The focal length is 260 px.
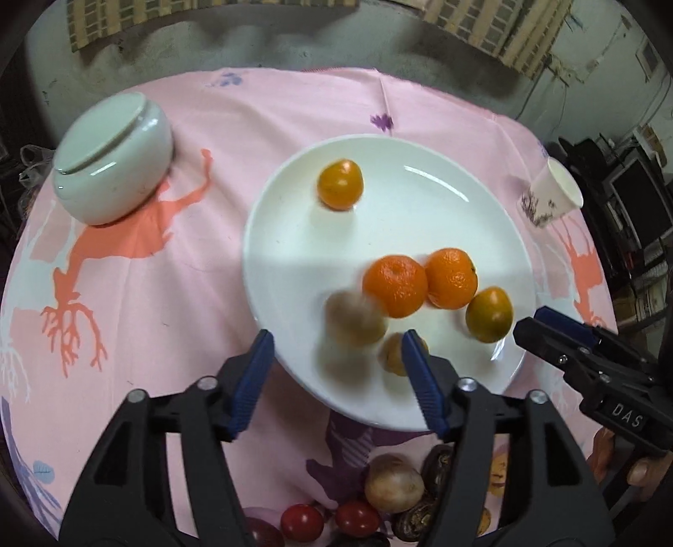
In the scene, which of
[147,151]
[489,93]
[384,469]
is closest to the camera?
[384,469]

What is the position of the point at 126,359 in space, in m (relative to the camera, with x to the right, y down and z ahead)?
(-0.156, 0.068, 0.135)

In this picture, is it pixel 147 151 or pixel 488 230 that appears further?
pixel 488 230

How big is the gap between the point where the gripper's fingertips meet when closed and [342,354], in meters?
0.044

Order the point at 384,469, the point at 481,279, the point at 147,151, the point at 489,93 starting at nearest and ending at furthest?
the point at 384,469 < the point at 147,151 < the point at 481,279 < the point at 489,93

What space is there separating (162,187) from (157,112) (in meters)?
0.076

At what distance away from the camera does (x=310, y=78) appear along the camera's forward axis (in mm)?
309

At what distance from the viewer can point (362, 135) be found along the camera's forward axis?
23.0 cm

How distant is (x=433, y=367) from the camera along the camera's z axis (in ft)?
0.278

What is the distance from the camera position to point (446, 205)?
245 millimetres

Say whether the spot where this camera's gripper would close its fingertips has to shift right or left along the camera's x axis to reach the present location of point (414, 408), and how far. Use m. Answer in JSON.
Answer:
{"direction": "right", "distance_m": 0.053}

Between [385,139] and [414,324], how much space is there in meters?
0.179

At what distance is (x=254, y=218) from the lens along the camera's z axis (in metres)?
0.170

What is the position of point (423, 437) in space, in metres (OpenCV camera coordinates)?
(0.066, 0.128, 0.157)

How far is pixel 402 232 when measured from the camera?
8.77 inches

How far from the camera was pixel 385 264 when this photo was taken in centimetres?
16.8

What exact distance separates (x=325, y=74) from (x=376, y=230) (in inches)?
11.69

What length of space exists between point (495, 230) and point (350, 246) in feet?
0.520

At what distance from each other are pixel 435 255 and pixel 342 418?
0.435 ft

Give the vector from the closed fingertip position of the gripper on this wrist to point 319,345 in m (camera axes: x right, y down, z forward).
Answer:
(-0.011, 0.017, 0.034)

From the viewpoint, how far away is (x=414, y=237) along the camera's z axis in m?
0.223

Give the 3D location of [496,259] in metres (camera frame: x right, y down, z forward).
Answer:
(0.161, -0.008, 0.226)

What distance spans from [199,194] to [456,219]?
0.820ft

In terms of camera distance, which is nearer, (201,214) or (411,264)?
(411,264)

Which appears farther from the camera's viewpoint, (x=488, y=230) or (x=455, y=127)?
(x=455, y=127)

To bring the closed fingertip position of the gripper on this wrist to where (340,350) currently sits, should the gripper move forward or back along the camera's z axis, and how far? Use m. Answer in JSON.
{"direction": "forward", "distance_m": 0.039}

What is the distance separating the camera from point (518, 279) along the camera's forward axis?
8.15 inches
